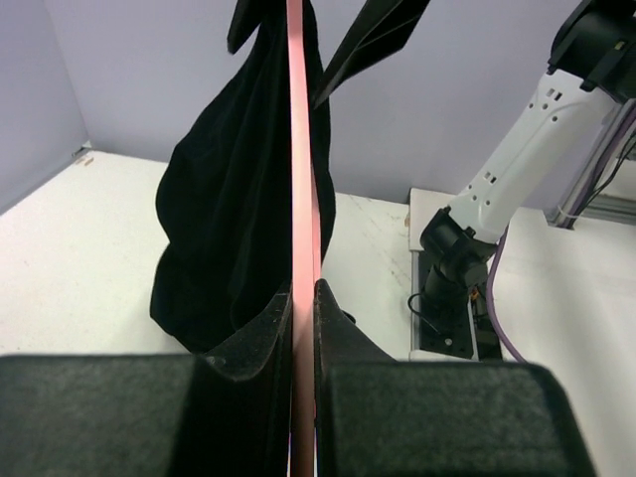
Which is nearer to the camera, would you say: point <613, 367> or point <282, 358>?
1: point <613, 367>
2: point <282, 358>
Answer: 2
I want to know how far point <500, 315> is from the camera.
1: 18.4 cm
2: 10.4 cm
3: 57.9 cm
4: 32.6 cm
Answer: 3
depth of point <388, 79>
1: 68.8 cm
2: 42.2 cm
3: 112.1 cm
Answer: 1
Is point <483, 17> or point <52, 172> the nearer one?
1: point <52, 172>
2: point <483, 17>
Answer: 2
